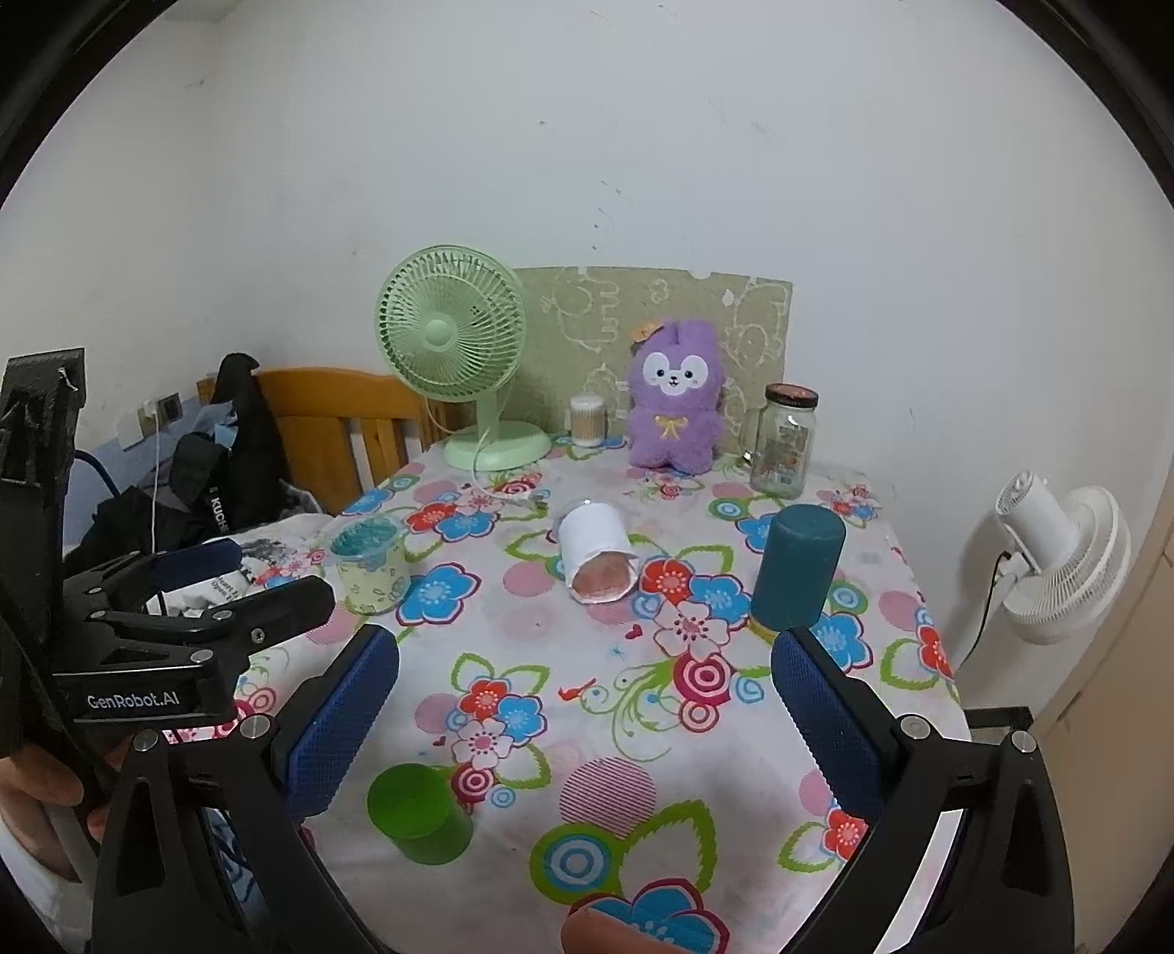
If the picture were rotated 90 degrees clockwise, would the green cup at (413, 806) appear below or above the purple plush toy?
A: below
B: above
B
To stop the purple plush toy from being pushed sideways into the mint desk fan, which side of the purple plush toy should a stopper go on, left or right, as the camera sees it?
A: left
B: right
A
Suppose a depth sensor read the mint desk fan as exactly as far away as the green cup, and the reading for the green cup was accurate. Was the reading for the mint desk fan too high or too low?
A: too low
B: too high
A
Suppose a sound pulse were emitted from the camera. Which would it hit later, the green cup or the purple plush toy?
A: the green cup
B: the purple plush toy
B
Along a one-metre shelf, which could you line up more of, end to end: the purple plush toy or the green cup?
A: the purple plush toy
B: the green cup
B
If a slot were cut just big enough for the purple plush toy to pass through lying flat, could the green cup also pass through it?
A: no
B: yes
B
